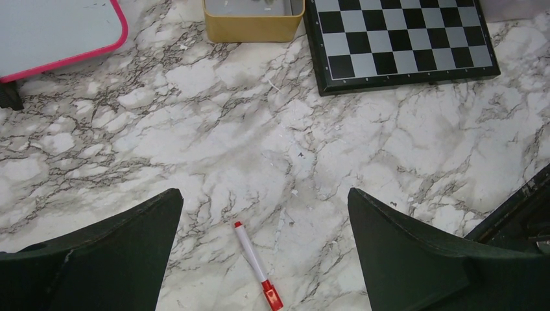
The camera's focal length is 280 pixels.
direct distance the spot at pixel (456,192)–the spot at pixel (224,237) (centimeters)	31.5
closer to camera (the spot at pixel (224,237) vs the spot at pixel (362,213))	spot at pixel (362,213)
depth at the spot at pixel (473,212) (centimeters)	38.1
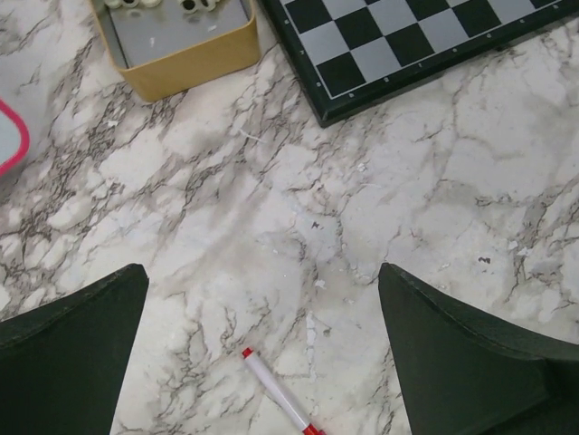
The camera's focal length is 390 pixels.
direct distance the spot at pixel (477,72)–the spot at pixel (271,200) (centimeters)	21.0
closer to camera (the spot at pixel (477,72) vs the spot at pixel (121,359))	spot at pixel (121,359)
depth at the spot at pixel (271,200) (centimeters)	32.2
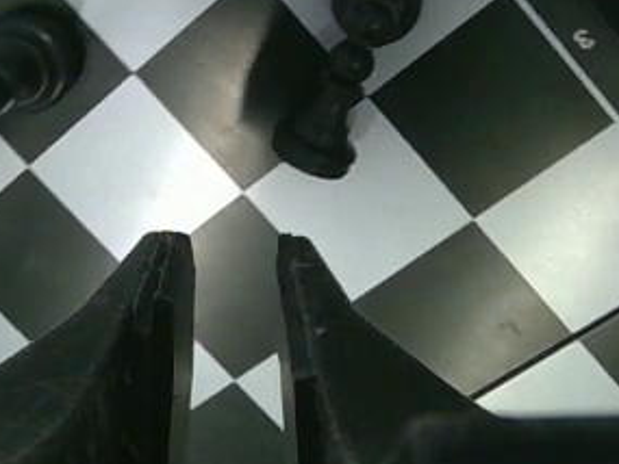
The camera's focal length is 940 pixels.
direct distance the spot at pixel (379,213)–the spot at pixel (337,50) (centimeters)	3.6
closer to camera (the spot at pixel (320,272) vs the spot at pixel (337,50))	spot at pixel (320,272)
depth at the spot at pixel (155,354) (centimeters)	10.9
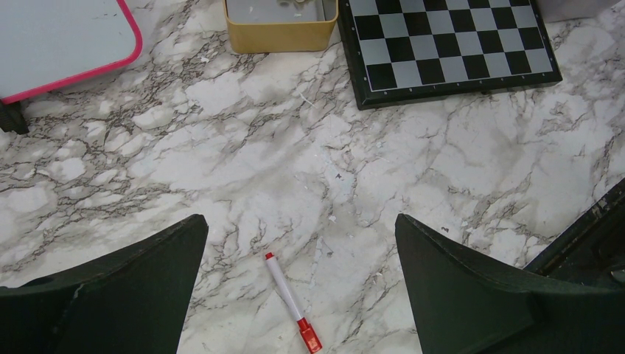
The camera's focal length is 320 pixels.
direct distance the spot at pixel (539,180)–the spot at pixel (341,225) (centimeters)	26.4
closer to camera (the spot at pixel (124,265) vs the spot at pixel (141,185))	spot at pixel (124,265)
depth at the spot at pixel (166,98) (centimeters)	33.4
